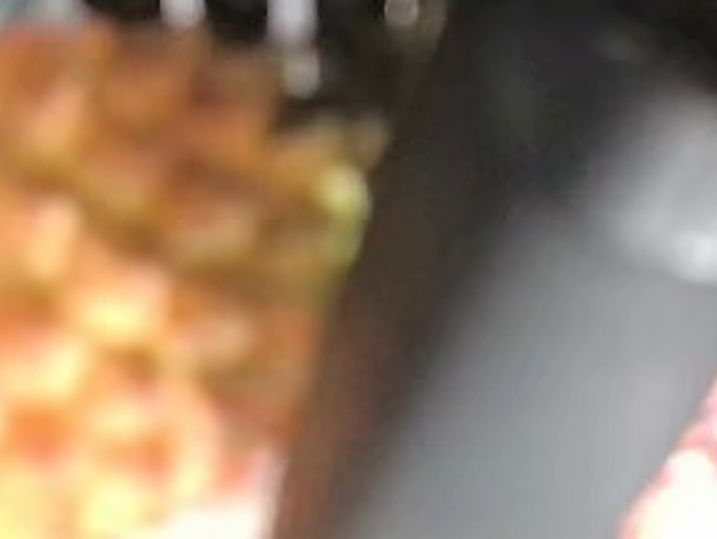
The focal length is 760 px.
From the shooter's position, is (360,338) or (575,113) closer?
(575,113)

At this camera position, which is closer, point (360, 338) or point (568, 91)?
point (568, 91)

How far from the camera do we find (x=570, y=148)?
5.1cm

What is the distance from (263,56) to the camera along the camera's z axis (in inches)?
4.68

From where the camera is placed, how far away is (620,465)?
0.064 metres

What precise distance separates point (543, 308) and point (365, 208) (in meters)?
0.025

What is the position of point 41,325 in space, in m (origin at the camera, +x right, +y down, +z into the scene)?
(-0.046, 0.008, 0.108)

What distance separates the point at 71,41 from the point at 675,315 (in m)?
0.096

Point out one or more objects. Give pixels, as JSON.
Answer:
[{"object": "fruit", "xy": [33, 303]}]

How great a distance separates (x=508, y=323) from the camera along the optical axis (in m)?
0.058

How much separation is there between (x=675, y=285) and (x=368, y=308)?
2.8 centimetres

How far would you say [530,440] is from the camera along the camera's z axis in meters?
0.064

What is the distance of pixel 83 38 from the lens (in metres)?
0.112

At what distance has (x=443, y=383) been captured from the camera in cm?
6.5

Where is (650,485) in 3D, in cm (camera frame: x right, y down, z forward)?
(2.4, 1.8, 6.7)

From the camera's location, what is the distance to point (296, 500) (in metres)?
0.082

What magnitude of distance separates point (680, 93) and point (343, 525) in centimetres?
5.2
